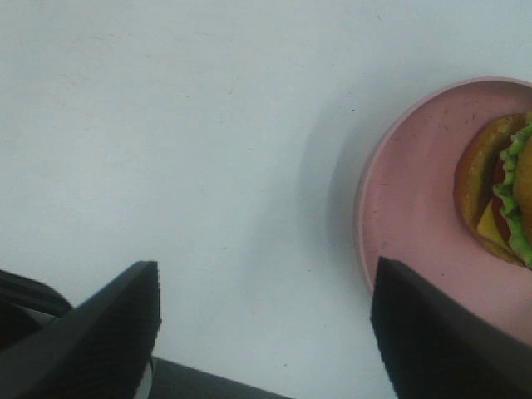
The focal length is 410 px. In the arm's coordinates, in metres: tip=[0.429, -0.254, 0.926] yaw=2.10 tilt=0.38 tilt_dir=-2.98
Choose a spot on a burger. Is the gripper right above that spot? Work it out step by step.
Burger: pixel (499, 200)
Where the gripper would land: (224, 224)
Error right in the image ~ 0.166 m
Error up in the image ~ 0.021 m
Image right, in the arm's axes = (cos(yaw), sin(yaw)) = (cos(2.10), sin(2.10)) = (-0.505, 0.863)
Image up, in the arm's axes = (-sin(yaw), cos(yaw)) = (-0.863, -0.505)
Move = error right * image right + error up * image up = 0.166 * (-0.505, 0.863) + 0.021 * (-0.863, -0.505) = (-0.102, 0.133) m
Target = tip + move = (0.429, -0.254) + (-0.102, 0.133) = (0.327, -0.121) m
Length of the move = sqrt((-0.102)**2 + 0.133**2) = 0.168 m
Lined up (within 0.02 m)? 0.168 >= 0.02, so no
